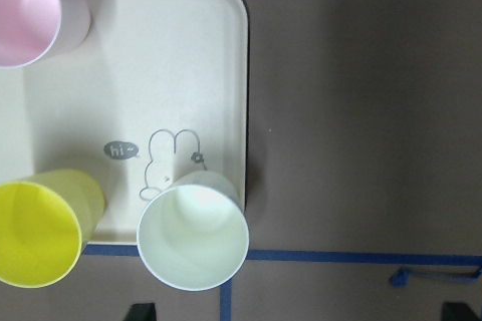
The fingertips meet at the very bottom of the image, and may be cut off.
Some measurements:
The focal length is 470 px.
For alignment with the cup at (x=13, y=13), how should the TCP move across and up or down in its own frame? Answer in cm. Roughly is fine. 20 cm to the left and 13 cm up
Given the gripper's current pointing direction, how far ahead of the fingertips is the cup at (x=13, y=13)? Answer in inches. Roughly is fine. roughly 8 in
